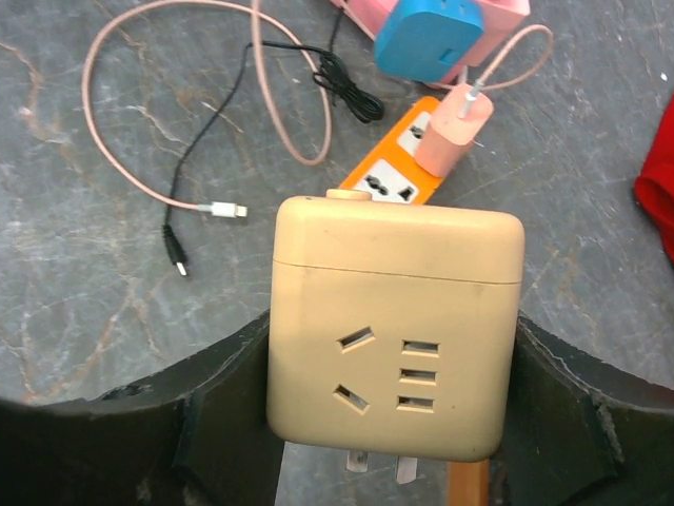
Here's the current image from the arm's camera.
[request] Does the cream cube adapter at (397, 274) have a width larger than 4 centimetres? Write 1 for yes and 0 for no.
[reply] 1
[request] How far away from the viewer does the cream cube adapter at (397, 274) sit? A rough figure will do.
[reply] 10 centimetres.
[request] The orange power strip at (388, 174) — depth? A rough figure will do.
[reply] 30 centimetres.
